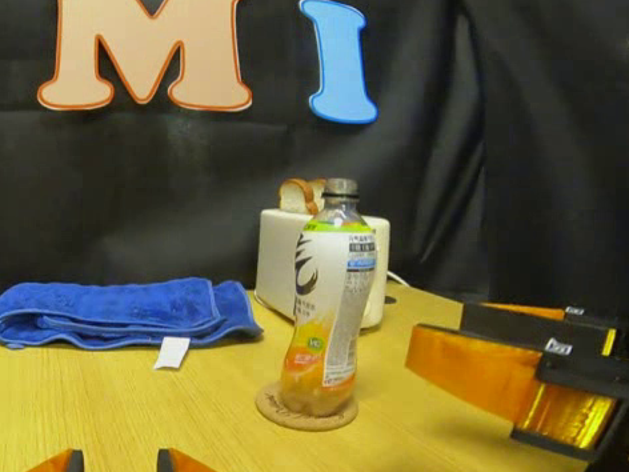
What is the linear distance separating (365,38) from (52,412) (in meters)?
0.87

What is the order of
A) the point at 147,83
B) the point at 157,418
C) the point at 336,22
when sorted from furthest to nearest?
the point at 336,22 > the point at 147,83 > the point at 157,418

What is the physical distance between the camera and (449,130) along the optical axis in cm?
88.6

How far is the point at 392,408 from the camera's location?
34.5 cm

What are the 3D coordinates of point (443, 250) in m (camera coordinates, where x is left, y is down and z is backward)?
(-0.289, 0.028, -0.914)

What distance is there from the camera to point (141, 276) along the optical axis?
624 mm

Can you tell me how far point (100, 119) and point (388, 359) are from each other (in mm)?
542

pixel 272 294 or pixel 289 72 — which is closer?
pixel 272 294

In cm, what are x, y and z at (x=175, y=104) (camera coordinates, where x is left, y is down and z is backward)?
(20.1, -23.8, -61.9)

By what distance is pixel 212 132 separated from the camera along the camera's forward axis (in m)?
0.66

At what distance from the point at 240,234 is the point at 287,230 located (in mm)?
151

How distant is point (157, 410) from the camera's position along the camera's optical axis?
0.29 metres

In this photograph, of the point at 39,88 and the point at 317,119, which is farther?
the point at 317,119

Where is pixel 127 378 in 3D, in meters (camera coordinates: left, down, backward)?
(0.163, 0.149, -0.341)

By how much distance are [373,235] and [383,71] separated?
0.63 m

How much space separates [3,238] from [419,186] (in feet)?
2.56

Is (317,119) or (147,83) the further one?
(317,119)

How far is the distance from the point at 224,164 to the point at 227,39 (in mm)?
248

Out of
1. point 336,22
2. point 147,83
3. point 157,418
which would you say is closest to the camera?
point 157,418

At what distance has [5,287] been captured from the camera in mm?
515

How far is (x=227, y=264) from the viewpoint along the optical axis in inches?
27.28

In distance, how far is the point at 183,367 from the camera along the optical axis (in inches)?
15.05

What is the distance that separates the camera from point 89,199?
56.9 centimetres
